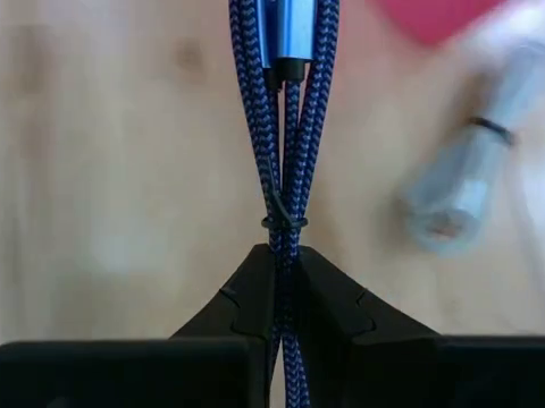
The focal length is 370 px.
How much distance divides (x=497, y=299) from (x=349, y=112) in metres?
0.112

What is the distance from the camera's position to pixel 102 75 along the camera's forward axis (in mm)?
158

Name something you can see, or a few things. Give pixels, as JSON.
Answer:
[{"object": "grey bundled cable", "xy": [471, 180]}, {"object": "folded blue braided cable", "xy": [291, 127]}]

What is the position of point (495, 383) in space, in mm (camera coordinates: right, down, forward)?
(21, 17, 35)

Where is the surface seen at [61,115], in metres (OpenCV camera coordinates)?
(-0.090, -0.038, 0.152)

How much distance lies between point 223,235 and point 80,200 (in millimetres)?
61

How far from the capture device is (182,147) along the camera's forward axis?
0.525ft

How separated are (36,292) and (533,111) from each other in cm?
24.9

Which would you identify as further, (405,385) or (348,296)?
(348,296)

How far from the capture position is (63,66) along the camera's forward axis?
0.155 m

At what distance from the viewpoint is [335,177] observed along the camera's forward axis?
0.171 metres

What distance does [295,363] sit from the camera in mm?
96

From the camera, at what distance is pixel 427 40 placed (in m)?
0.181

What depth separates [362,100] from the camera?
178 millimetres

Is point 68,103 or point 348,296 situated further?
point 68,103

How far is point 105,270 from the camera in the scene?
147mm

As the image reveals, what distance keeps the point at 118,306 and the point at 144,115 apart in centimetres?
8.2

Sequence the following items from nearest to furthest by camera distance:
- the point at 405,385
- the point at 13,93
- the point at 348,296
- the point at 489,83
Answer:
the point at 405,385, the point at 348,296, the point at 13,93, the point at 489,83
